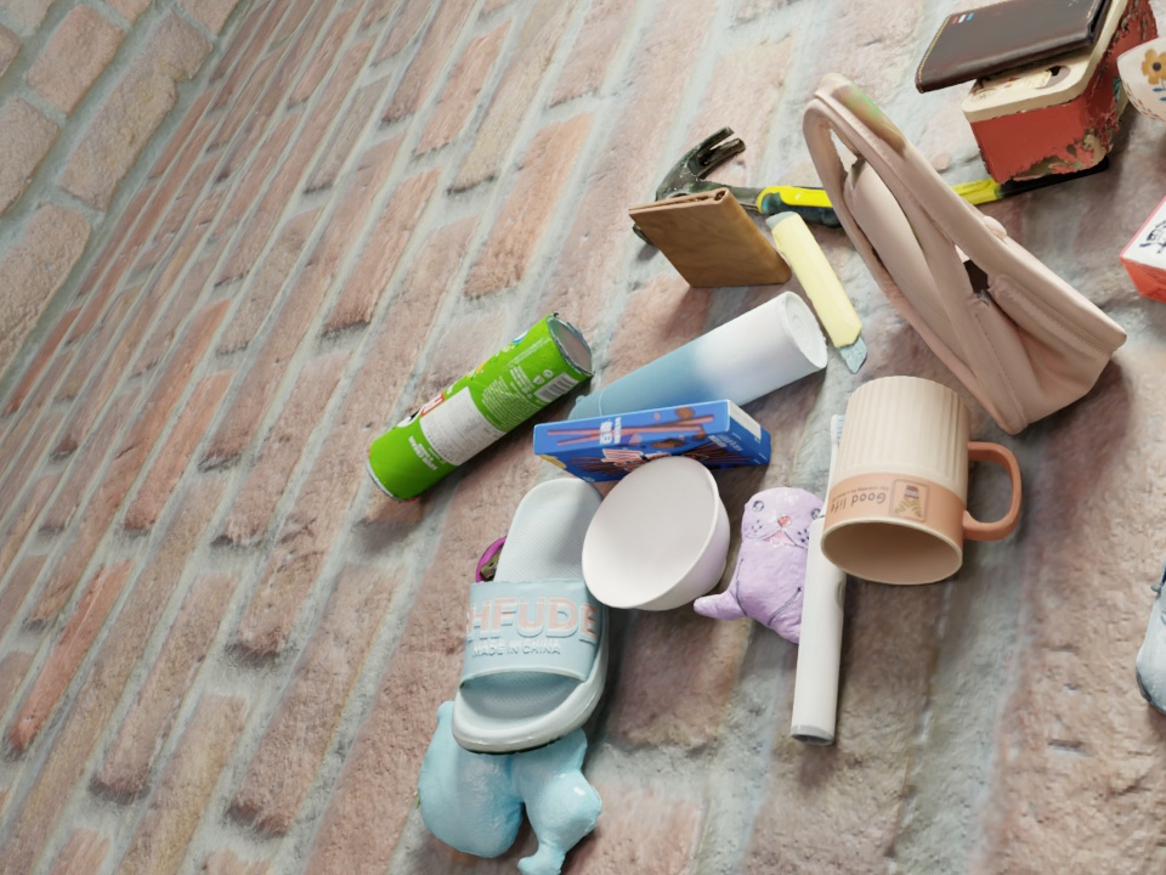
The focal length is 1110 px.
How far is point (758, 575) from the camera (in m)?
0.725
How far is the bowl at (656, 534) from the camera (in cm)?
79.5
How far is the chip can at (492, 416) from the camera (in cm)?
104.6
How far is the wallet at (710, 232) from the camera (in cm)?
93.3
